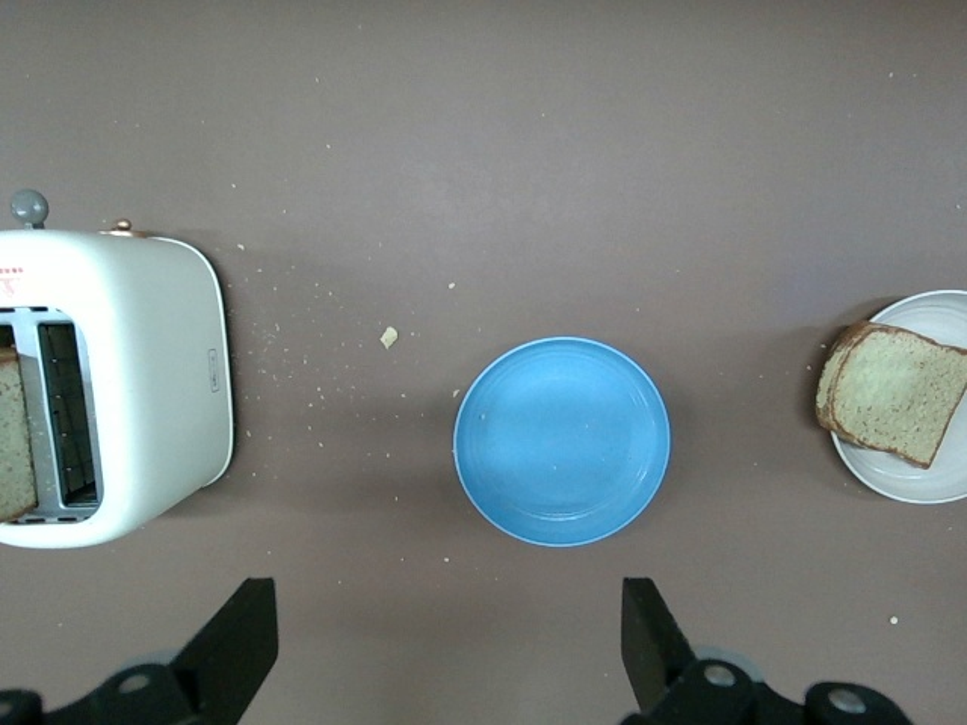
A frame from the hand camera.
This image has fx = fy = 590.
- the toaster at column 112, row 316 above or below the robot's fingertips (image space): above
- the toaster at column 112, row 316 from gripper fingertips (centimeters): 34
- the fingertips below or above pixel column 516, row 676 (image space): above
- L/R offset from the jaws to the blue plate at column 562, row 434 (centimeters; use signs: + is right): 8
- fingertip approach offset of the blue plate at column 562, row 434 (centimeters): 39
